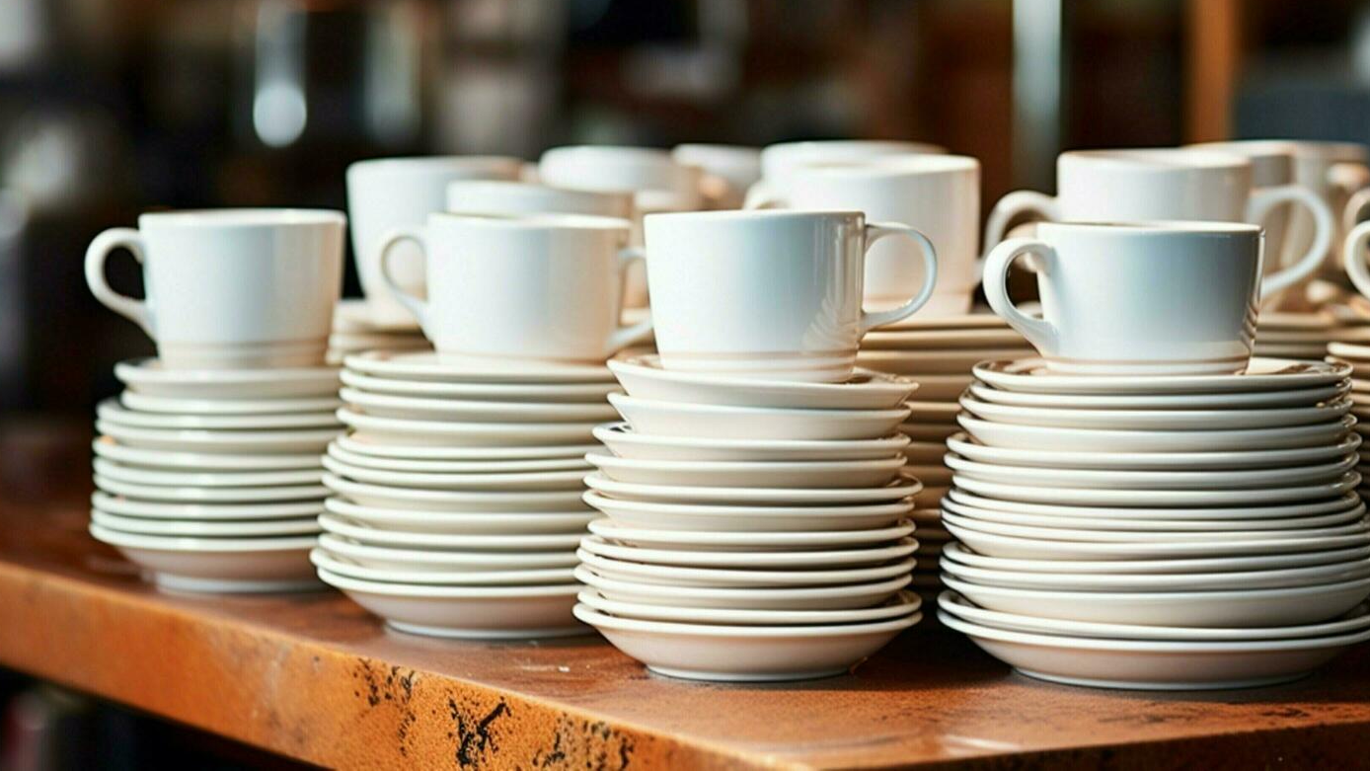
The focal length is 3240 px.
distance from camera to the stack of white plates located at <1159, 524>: 108.9 centimetres
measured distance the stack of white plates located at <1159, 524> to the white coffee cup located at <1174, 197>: 18.1 centimetres
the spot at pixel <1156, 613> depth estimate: 108.6 centimetres
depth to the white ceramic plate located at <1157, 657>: 109.0 centimetres
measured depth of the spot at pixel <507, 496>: 118.2 centimetres
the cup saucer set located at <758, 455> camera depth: 110.8 centimetres
